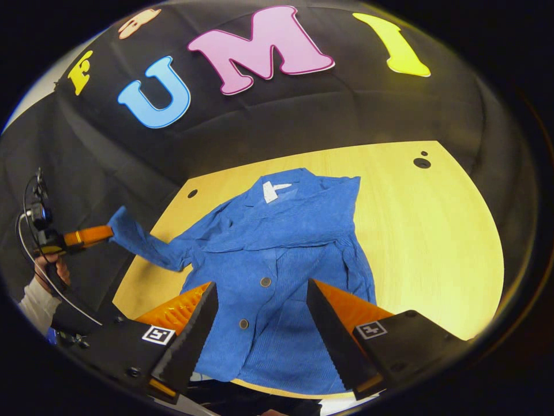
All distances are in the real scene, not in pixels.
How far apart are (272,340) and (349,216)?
0.984ft

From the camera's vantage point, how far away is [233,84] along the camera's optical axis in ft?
1.420

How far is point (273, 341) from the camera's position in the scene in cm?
23.2

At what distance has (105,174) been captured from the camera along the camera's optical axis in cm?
76.1

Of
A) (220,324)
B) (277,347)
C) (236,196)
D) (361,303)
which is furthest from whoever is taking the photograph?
(236,196)

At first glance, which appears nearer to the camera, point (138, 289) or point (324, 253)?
point (324, 253)

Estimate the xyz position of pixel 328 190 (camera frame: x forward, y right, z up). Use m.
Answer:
(0.431, 0.123, 0.048)

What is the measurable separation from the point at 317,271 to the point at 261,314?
132 mm

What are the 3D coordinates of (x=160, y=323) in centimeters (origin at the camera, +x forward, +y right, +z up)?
(6.8, -6.3, -7.3)

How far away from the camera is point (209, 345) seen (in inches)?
9.66

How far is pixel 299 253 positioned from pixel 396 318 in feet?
0.954

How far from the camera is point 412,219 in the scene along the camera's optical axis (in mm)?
309

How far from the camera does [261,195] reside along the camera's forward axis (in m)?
0.553

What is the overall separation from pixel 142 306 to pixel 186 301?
1.703 ft

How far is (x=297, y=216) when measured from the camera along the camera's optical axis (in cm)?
42.5

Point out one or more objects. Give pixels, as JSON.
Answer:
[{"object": "yellow wooden counter", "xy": [435, 231]}]

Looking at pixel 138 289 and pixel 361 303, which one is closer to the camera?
pixel 361 303

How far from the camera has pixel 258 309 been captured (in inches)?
11.03
